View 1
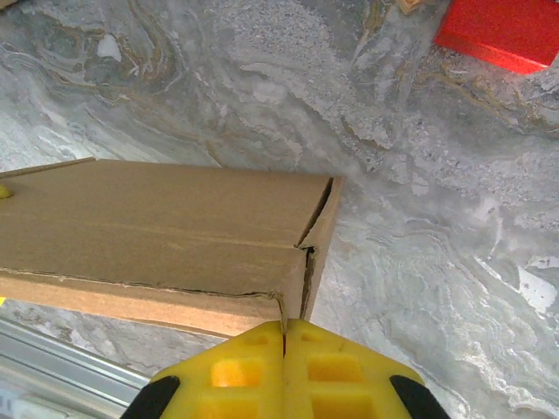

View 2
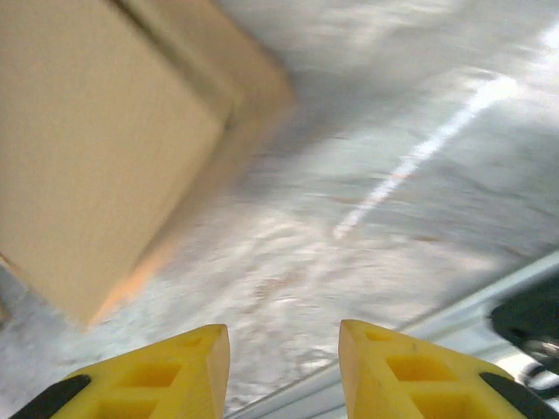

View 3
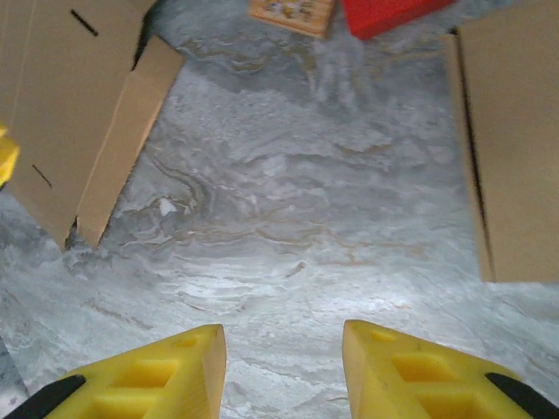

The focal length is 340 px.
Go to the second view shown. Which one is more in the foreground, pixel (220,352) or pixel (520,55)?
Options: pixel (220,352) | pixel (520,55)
pixel (220,352)
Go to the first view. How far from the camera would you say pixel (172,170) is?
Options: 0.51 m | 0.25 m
0.25 m
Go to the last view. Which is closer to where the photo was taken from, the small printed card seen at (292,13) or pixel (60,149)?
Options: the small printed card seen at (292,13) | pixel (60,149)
the small printed card seen at (292,13)
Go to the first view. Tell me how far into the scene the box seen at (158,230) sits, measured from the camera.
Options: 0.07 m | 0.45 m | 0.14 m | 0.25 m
0.14 m
